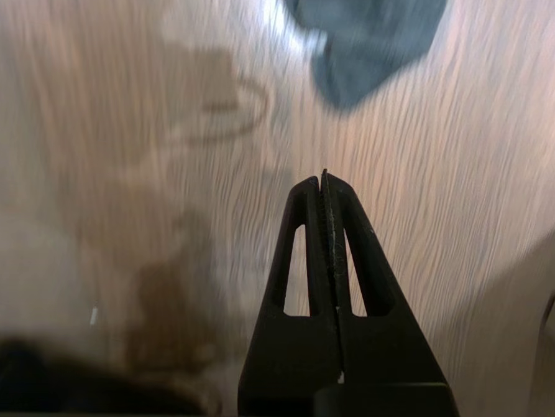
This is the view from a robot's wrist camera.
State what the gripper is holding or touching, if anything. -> The gripper doesn't appear to be holding or touching anything.
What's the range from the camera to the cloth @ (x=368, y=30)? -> ~324 mm.
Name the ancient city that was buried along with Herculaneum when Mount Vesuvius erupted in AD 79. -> The city was Pompeii.
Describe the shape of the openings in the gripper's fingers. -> The openings are long and narrow, tapering towards the fingertips.
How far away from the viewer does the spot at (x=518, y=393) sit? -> ~644 mm.
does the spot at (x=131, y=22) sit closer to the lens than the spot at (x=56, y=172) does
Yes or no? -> Yes.
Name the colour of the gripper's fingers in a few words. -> Black.
